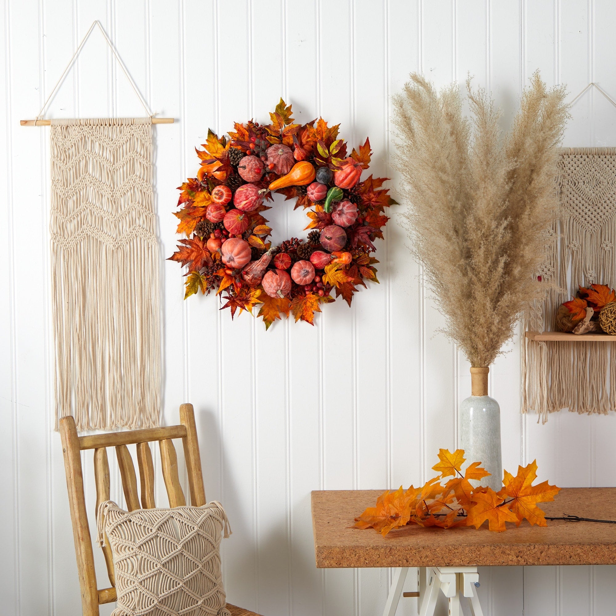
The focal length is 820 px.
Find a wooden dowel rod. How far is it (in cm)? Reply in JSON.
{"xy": [48, 121], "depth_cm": 220.4}
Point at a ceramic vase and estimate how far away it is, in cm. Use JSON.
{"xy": [482, 429], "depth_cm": 202.4}
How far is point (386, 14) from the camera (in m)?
2.224
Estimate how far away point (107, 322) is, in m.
2.218
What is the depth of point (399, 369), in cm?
224.3
